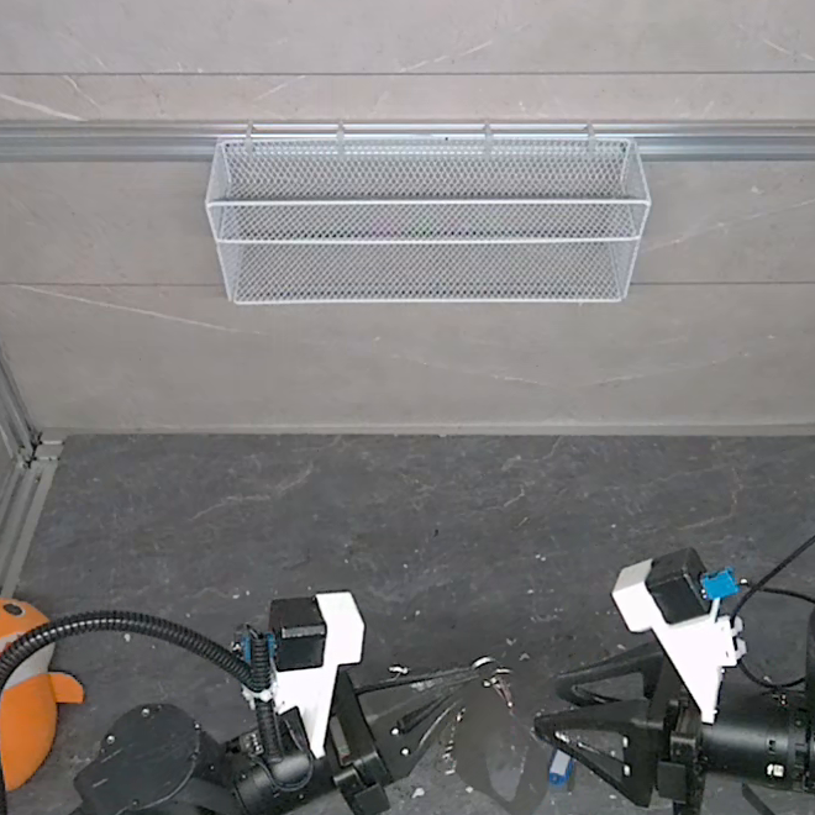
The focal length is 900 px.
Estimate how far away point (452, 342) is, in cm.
114.6
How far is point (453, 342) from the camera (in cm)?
114.6
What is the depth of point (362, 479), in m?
1.190
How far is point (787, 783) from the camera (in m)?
0.509
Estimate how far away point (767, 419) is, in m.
1.249
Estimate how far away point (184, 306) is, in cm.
111.9
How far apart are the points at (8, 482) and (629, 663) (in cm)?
99.0
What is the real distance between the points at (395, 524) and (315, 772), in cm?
63.0
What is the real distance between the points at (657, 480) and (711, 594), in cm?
71.2
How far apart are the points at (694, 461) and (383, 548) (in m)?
0.434
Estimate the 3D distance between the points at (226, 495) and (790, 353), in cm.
75.4
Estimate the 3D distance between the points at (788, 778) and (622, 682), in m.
0.495
